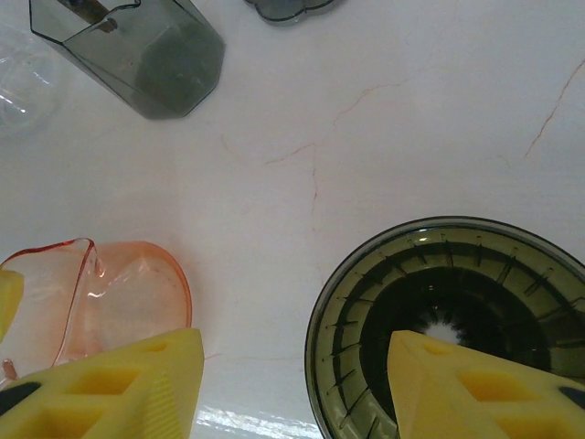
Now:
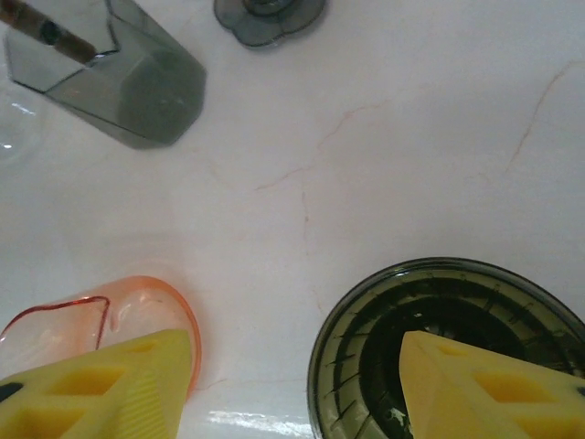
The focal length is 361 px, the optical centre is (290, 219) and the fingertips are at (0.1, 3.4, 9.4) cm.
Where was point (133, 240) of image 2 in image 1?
[136, 208]
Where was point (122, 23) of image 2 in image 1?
out of view
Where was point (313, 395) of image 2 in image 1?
[310, 360]
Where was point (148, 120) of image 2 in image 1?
[163, 86]
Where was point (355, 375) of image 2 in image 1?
[356, 343]
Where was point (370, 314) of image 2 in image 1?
[377, 279]
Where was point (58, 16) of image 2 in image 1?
out of view
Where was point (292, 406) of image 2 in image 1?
[287, 386]
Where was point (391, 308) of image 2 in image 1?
[400, 276]
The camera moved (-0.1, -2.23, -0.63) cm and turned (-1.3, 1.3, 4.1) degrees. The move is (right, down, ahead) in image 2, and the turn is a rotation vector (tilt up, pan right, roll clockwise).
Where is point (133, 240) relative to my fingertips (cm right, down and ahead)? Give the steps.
Same point in image 1: (136, 208)
Lens distortion: small
Without the rotation = (136, 208) rotated by (1.3, -1.3, -4.1) degrees = (125, 211)
Parallax in y = 211 - 240 = -29 px
Pixels from centre = 211 - 219 = -8 px
Depth = (focal length × move down - pixels from centre × move ahead) / parallax = (361 × (-2.23) - (-8) × (-0.63)) / (-29) = (-805.03 - 5.04) / (-29) = -810.07 / (-29) = 27.9 cm
Right of the camera = (x - centre x) × depth / focal length = (133 - 290) × 27.9 / 361 = -12.1 cm
Down from the camera = (y - centre y) × depth / focal length = (240 - 219) × 27.9 / 361 = 1.6 cm
From the fingertips = (right, down, depth) - fingertips = (-12.1, 1.6, 27.9) - (0.1, 3.4, 9.4) = (-12.2, -1.8, 18.5) cm
Between the fingers? no
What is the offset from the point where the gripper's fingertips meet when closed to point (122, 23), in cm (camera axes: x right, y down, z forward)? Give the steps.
Same point in image 1: out of view, so can't triangulate
Depth by eye ≈ 20.5 cm
Right of the camera ≈ -9.7 cm
Down from the camera ≈ -11.3 cm
From the fingertips = (right, down, depth) - fingertips = (-9.7, -11.3, 20.5) - (0.1, 3.4, 9.4) = (-9.8, -14.7, 11.1) cm
Between the fingers? no
